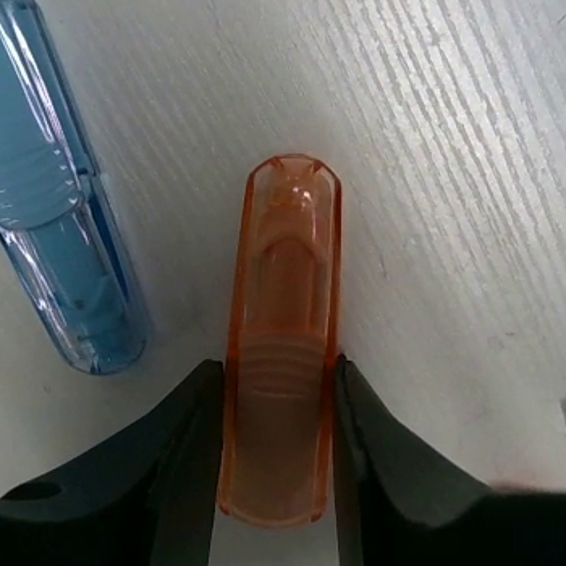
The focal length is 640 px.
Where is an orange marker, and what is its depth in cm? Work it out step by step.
Pixel: (282, 351)
Edges: (270, 527), (295, 155)
Apparent size = √((295 - 270)² + (527 - 155)²) = 373 px
Physical size ≈ 8.3 cm
Distance = focal length · physical size / apparent size = 640 · 8.3 / 373 = 14.2 cm
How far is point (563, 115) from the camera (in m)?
0.135
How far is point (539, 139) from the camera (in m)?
0.137
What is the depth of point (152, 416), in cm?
10.6
